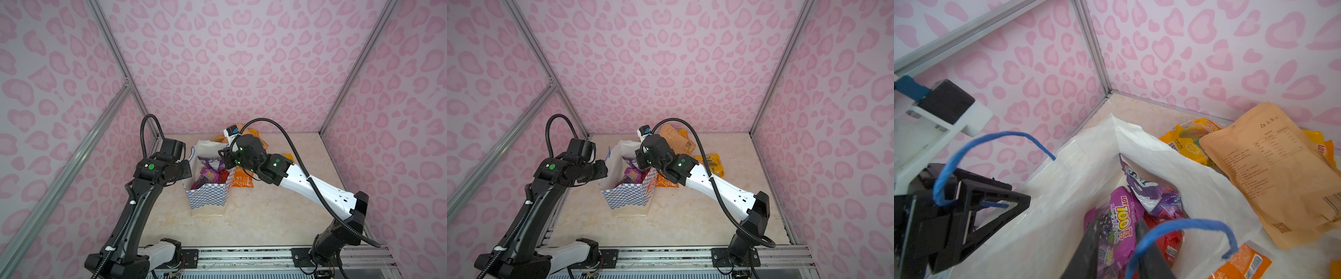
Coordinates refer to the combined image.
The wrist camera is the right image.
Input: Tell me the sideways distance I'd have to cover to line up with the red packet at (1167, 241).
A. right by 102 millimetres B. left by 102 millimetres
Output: A
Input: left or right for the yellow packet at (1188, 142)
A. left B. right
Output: B
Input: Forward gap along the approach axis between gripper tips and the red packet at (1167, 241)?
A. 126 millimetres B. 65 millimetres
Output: A
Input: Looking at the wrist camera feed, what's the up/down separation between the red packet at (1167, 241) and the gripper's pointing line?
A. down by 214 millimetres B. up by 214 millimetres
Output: A
